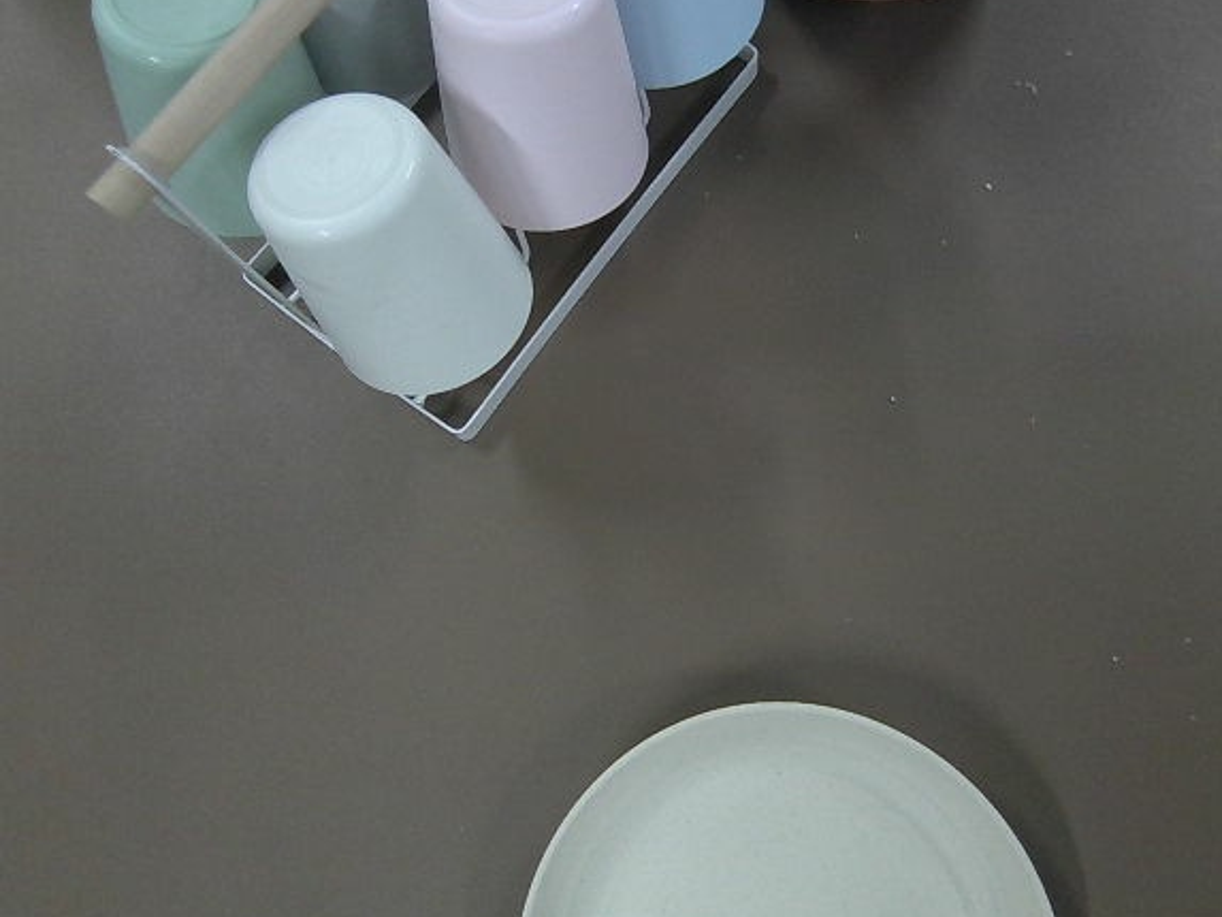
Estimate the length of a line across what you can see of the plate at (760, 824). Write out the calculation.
Actual span ~ 16.4 cm
Opposite edges: (564, 822), (1003, 822)
Span in the image = 1003 - 564 = 439 px
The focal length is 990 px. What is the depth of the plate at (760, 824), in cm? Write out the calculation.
Depth = focal length * actual span / span in the image = 990 * 16.4 / 439 = 37.0 cm
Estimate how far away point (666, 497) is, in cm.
42.8
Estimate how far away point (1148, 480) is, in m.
0.418
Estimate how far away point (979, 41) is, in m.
0.472
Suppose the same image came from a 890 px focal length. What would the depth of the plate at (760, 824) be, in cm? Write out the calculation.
Depth = focal length * actual span / span in the image = 890 * 16.4 / 439 = 33.2 cm
